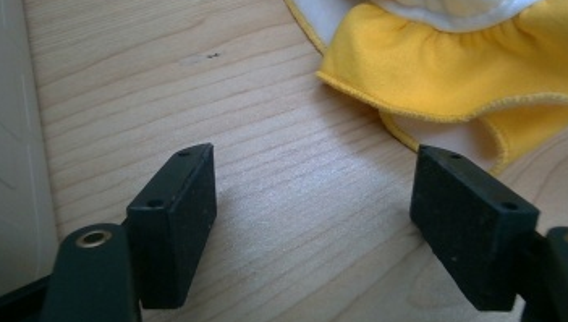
The camera's distance to point (190, 266) comes out to 0.07 metres.
The straight-line distance between the yellow frill at (463, 60) and point (403, 238) is 0.06 metres.
Measured point to point, point (38, 238) and point (120, 190) are 0.03 metres apart.
A string stretched from point (405, 141) to point (426, 232) would measure 0.04 metres.
Of point (120, 190) and point (38, 238), the one sitting further away is point (120, 190).
Comparing the yellow frill at (463, 60) with point (130, 25), the nearer to the camera is the yellow frill at (463, 60).
In this image, the depth of point (426, 232) is roughly 0.09 metres.
